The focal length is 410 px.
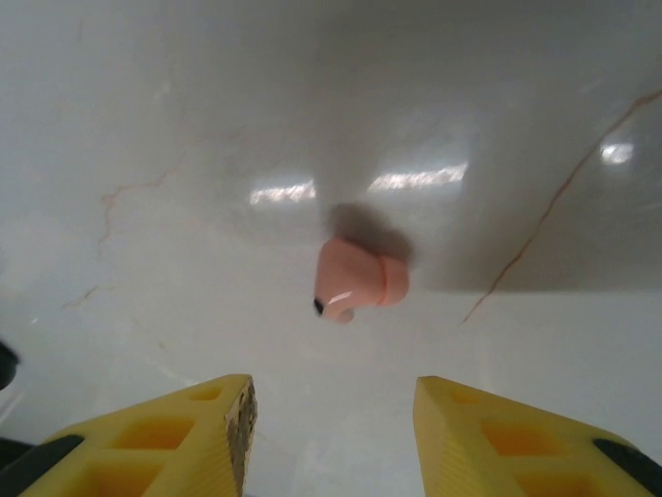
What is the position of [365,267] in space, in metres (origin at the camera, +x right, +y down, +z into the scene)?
(0.008, 0.004, 0.090)

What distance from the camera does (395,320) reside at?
11.6 centimetres

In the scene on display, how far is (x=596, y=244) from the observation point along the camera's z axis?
8.2cm

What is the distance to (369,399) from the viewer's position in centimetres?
15.2

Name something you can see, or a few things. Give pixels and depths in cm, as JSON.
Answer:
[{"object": "white table", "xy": [155, 125], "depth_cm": 9.1}, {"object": "tabletop", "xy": [311, 125], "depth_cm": 8.0}]

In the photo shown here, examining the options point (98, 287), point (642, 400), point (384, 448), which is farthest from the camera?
point (384, 448)

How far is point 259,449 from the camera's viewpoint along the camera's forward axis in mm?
229

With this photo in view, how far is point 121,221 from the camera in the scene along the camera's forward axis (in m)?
0.118

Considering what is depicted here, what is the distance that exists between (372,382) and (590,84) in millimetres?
111

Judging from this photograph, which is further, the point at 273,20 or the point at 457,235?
the point at 457,235

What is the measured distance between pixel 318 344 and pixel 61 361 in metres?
0.164

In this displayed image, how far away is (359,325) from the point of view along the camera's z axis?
0.400ft

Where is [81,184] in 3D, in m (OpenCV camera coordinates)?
(-0.068, -0.018, 0.111)

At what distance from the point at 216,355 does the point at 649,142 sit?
14.8 centimetres

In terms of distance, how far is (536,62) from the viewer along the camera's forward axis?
62 mm

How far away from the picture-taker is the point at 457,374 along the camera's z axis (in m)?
0.126

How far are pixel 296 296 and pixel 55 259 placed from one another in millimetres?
91

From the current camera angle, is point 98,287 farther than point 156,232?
Yes
